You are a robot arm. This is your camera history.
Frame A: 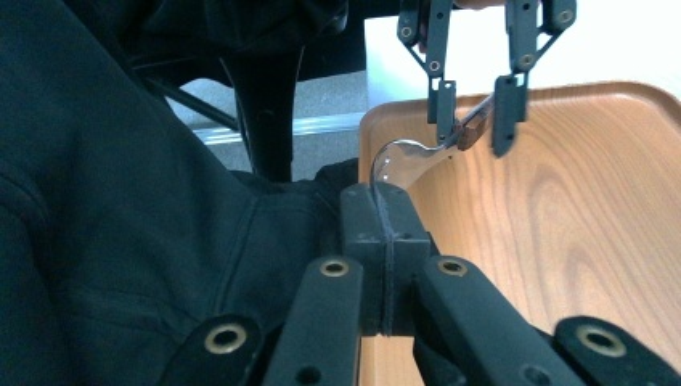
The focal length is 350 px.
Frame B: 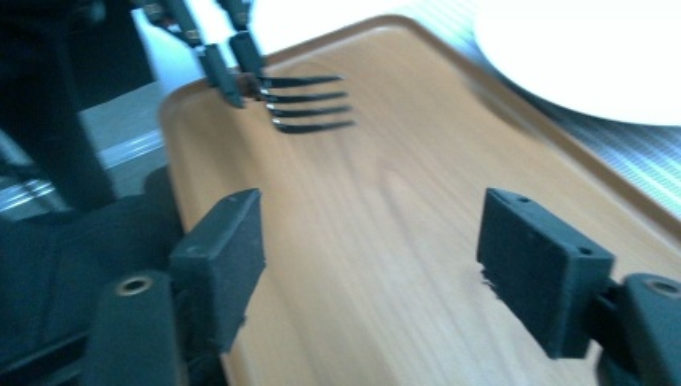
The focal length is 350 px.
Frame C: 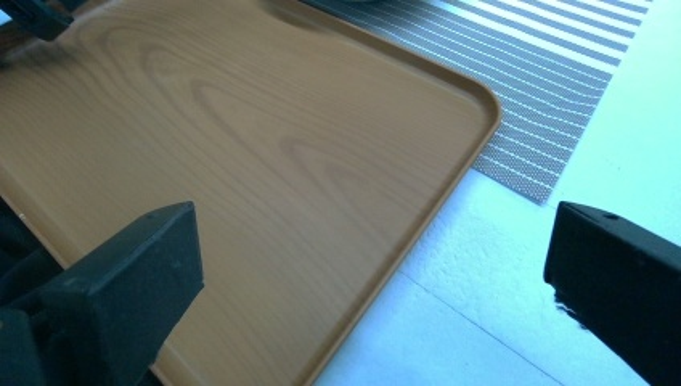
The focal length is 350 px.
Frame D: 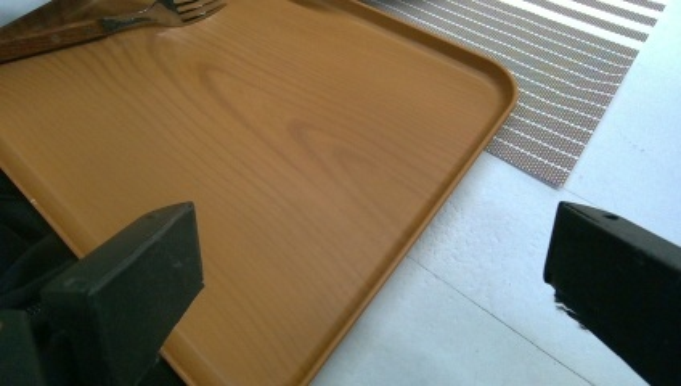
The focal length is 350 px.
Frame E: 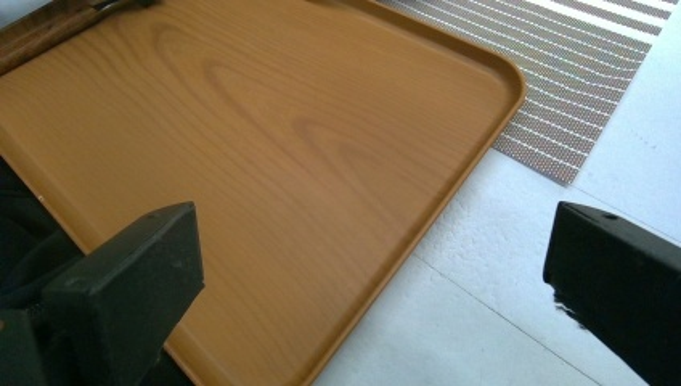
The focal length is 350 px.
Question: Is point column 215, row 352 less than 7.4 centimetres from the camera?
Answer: no

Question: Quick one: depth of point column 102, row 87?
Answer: Point column 102, row 87 sits about 26.7 centimetres away.

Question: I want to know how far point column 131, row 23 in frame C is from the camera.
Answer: Maybe 32.2 centimetres.

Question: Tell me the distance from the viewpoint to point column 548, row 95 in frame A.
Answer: Roughly 32.6 centimetres from the viewpoint.

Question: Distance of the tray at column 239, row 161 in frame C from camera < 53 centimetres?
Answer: yes

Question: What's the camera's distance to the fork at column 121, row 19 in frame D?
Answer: It's about 30.6 centimetres away.

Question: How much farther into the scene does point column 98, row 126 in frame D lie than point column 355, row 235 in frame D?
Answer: 5.2 centimetres behind.

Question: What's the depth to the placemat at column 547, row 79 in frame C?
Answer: Somewhere near 27.4 centimetres.

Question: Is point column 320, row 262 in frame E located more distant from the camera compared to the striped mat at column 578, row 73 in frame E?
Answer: no

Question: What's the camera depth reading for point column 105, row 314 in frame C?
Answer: Approximately 5.6 centimetres.

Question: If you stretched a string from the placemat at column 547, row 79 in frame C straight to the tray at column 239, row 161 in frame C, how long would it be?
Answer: Around 24.4 centimetres.

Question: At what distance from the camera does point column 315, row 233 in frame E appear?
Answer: The camera is 19.6 centimetres from point column 315, row 233 in frame E.

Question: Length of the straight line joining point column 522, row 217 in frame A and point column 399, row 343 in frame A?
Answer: It comes to 12.8 centimetres.

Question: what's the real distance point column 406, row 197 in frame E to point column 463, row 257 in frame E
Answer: ~4.5 centimetres

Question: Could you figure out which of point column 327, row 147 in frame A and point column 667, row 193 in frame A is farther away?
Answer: point column 327, row 147 in frame A

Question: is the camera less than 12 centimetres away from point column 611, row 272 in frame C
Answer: yes

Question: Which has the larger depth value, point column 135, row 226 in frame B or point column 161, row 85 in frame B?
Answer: Point column 161, row 85 in frame B is more distant.

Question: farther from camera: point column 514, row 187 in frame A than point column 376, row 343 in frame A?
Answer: yes

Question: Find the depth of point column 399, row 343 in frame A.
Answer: Point column 399, row 343 in frame A sits about 20.9 centimetres away.

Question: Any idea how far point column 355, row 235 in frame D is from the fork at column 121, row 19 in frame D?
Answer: Around 29.0 centimetres, point to point.

